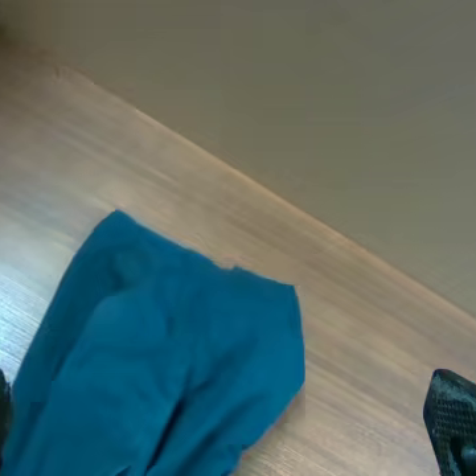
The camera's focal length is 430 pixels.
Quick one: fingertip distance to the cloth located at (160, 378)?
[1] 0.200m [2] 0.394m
[2] 0.394m
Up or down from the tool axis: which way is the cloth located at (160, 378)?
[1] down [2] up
[1] down
